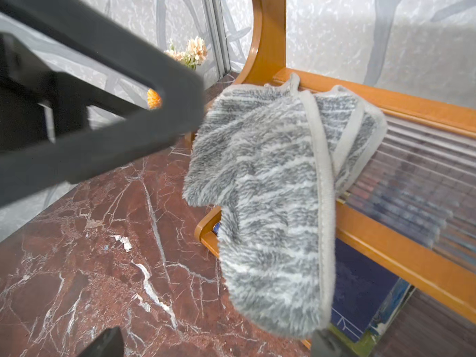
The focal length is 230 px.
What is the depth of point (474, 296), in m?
0.113
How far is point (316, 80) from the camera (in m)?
0.241
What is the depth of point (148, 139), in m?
0.069
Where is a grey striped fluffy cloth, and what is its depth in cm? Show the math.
Location: (285, 146)
Endpoints: (238, 310), (304, 90)
Apparent size = √((304 − 238)² + (310 − 90)²) = 230 px
Real size ≈ 14.2 cm
Depth = focal length × real size / apparent size = 230 × 14.2 / 230 = 14.2 cm
